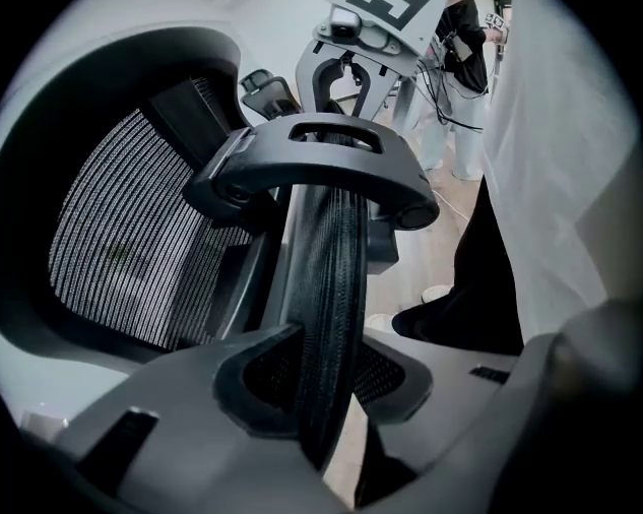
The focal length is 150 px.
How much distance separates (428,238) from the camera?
2.611 ft

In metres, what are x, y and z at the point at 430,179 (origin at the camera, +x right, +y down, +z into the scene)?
(0.802, -0.572, 0.916)

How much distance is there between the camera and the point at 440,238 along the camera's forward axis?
2.519ft

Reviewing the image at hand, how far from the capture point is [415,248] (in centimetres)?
80.5

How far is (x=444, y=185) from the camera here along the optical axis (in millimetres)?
862

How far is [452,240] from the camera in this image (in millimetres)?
735

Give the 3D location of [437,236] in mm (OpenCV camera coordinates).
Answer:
(686, -122, 778)

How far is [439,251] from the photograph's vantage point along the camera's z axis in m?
0.75

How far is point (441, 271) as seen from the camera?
27.89 inches

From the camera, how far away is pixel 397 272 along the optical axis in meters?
0.80

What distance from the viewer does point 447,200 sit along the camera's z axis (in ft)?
2.69
